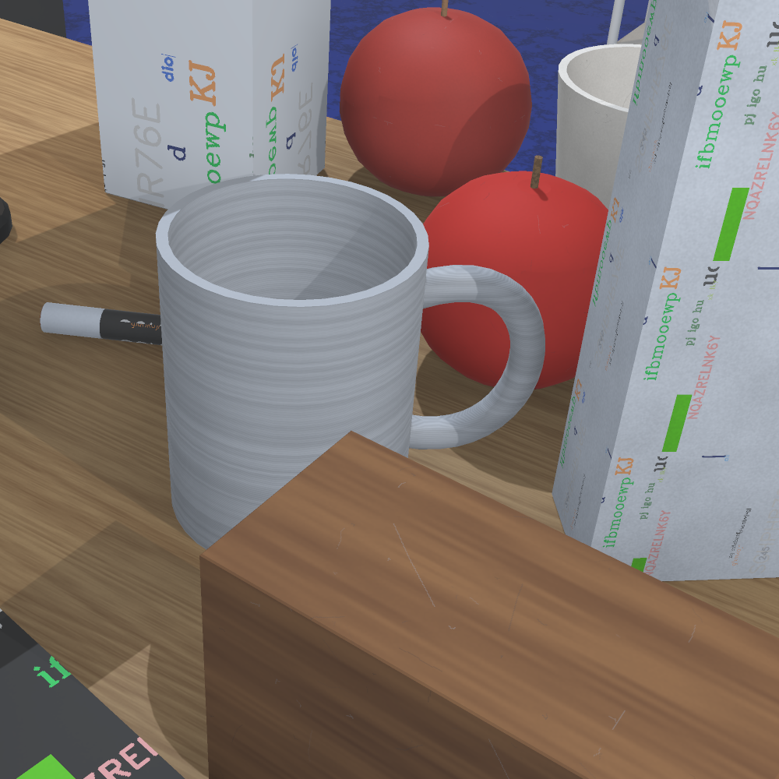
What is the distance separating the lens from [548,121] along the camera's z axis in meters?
2.246

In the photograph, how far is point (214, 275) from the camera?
1.066 feet

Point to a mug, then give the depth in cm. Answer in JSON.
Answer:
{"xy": [311, 354], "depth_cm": 27.4}

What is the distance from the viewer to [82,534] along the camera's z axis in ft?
1.059

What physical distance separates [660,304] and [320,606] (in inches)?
4.44

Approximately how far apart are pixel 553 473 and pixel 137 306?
0.542 feet

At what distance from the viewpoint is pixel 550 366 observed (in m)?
0.363

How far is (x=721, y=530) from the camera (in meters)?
0.312

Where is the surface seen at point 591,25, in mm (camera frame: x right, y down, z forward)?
(481, -866, 2733)

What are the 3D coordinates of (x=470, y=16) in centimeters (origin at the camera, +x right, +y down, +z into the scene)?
(3.4, -15.5, 47.7)

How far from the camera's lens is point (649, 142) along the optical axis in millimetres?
263

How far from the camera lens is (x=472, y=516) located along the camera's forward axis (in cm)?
22.6

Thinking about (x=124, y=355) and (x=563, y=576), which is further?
(x=124, y=355)

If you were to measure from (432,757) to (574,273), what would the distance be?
0.609 feet

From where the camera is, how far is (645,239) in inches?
10.48

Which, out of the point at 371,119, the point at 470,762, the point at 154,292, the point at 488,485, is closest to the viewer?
the point at 470,762

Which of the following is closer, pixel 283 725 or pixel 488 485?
pixel 283 725

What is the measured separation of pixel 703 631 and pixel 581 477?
0.375 ft
